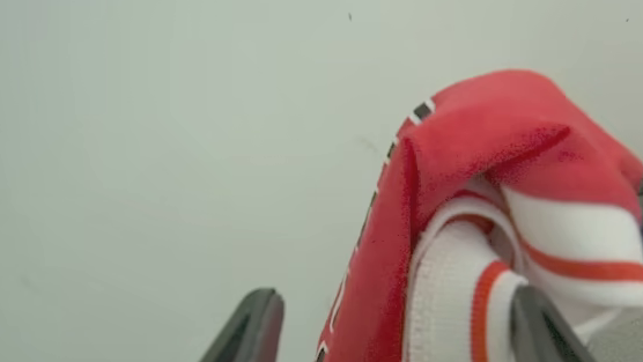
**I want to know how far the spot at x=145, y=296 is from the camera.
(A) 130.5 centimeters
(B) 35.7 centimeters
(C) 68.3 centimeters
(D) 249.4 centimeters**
C

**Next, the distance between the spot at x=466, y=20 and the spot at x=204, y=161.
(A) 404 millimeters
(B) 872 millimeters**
A

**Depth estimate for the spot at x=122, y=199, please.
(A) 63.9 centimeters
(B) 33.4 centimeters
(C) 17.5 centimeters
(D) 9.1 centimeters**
A

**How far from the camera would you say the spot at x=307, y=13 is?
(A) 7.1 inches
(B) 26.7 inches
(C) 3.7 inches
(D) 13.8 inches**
B

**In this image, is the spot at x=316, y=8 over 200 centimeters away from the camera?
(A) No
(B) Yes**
A

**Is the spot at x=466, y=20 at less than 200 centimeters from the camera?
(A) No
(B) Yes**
B

